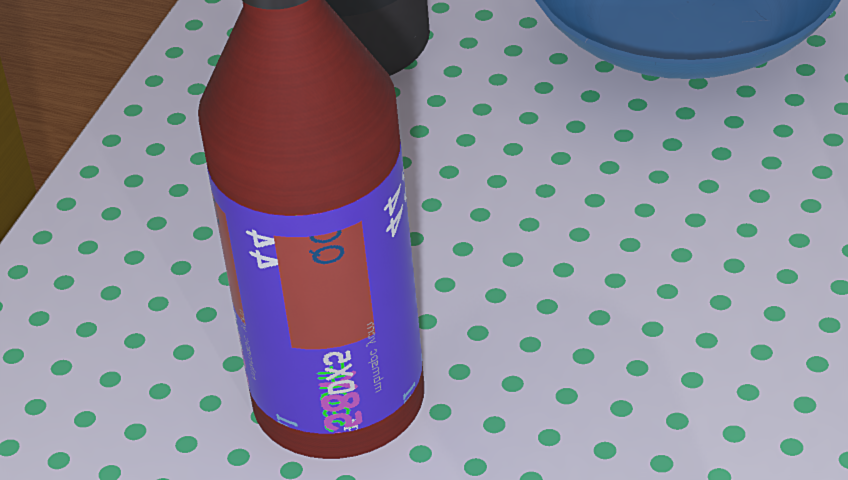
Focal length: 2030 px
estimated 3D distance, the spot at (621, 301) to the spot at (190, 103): 9.3 in.
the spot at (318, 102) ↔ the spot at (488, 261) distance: 7.8 in.
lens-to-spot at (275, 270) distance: 28.0 in.
